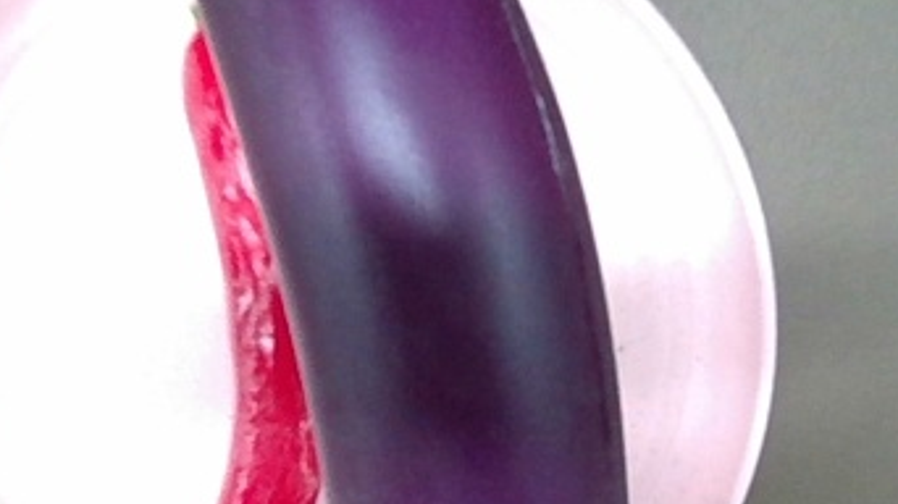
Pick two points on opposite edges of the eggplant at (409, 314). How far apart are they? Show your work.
Actual size ≈ 3.2 cm
Endpoints: (295, 338), (599, 275)
Apparent size = √((599 − 295)² + (338 − 275)²) = 310 px
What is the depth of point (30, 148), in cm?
21.1
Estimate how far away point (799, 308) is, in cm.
24.0
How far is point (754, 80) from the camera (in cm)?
23.4
